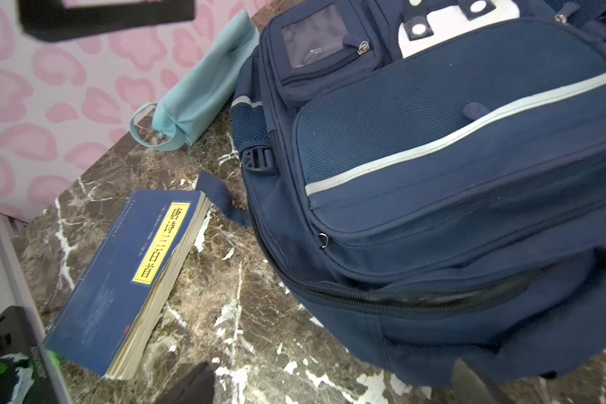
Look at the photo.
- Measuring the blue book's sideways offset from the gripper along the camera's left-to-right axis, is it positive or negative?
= negative
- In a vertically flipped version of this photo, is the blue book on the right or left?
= left
